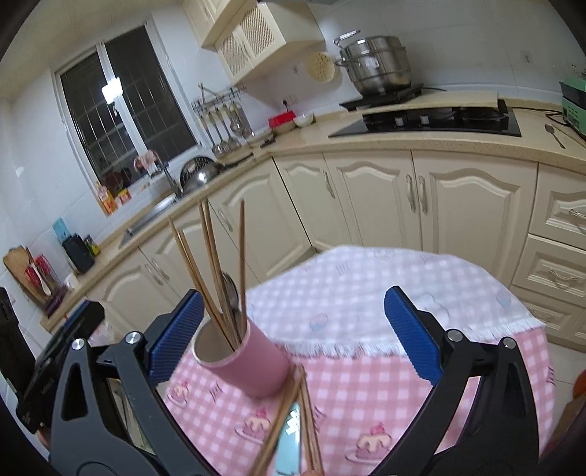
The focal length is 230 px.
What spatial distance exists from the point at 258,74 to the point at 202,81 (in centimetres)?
43.8

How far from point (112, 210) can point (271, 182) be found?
116.5 cm

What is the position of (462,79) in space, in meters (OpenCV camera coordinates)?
(0.778, -0.681, 0.662)

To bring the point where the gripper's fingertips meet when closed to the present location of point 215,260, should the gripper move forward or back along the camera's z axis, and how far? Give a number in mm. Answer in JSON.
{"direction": "forward", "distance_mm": 110}

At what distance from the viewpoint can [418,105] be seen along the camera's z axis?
596 millimetres

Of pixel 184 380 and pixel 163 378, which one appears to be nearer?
pixel 163 378

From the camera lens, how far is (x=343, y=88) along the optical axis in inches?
48.32

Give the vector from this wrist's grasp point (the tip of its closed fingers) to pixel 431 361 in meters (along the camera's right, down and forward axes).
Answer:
(0.049, 0.014, -0.069)

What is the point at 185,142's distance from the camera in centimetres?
151.3

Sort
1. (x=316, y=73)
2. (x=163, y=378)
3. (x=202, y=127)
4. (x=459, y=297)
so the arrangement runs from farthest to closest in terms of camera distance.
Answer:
1. (x=202, y=127)
2. (x=316, y=73)
3. (x=459, y=297)
4. (x=163, y=378)

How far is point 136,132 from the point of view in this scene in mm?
1256

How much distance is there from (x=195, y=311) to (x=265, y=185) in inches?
46.89

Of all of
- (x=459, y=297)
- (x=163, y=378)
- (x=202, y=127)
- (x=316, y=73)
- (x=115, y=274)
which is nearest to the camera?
(x=163, y=378)

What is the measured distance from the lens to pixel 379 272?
343 millimetres

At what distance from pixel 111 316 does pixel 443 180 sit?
156.1cm

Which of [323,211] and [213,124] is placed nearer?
[323,211]

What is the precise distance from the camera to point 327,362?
254 mm

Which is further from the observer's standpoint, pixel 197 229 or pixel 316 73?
pixel 316 73

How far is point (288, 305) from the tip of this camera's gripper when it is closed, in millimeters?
255

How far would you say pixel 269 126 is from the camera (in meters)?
1.677

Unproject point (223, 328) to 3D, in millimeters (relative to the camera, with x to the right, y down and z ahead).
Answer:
(-86, 124, 245)

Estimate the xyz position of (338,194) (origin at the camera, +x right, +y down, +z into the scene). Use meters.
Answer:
(0.195, -0.142, 1.012)

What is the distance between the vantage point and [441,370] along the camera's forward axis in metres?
0.054

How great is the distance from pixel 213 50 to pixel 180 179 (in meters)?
1.126

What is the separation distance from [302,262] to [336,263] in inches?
45.77

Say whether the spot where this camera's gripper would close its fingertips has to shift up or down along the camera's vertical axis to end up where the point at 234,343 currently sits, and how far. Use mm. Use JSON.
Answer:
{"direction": "down", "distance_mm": 104}

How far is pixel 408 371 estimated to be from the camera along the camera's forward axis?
0.653 feet
